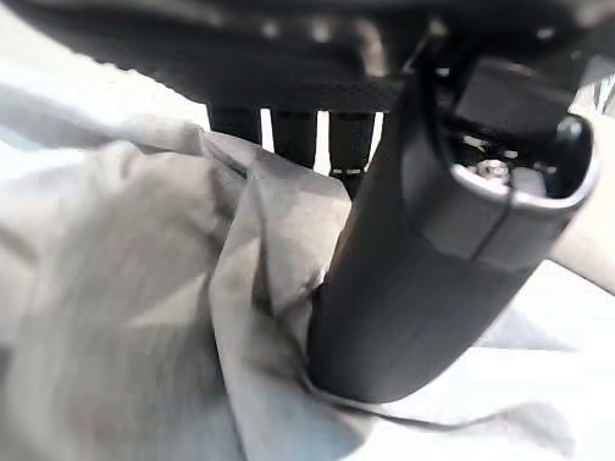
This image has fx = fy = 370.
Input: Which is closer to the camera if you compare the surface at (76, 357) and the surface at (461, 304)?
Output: the surface at (461, 304)
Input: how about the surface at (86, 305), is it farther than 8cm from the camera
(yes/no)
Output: yes
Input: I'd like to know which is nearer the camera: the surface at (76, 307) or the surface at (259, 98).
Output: the surface at (259, 98)
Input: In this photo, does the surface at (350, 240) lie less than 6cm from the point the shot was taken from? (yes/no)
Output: no
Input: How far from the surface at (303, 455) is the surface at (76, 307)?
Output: 8cm
